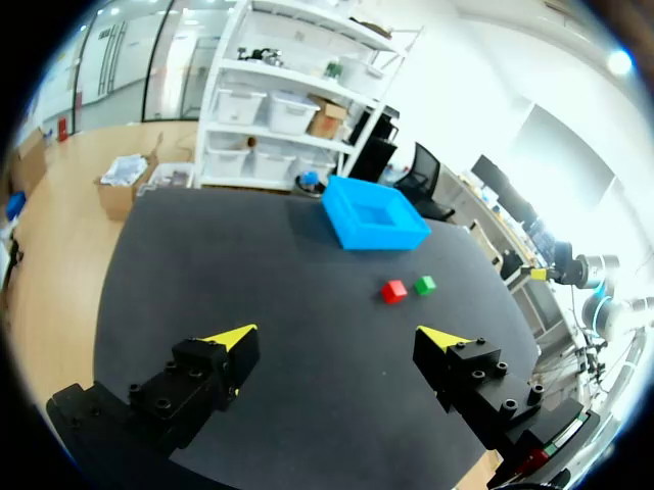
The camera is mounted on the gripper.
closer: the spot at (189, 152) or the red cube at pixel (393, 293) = red cube at pixel (393, 293)
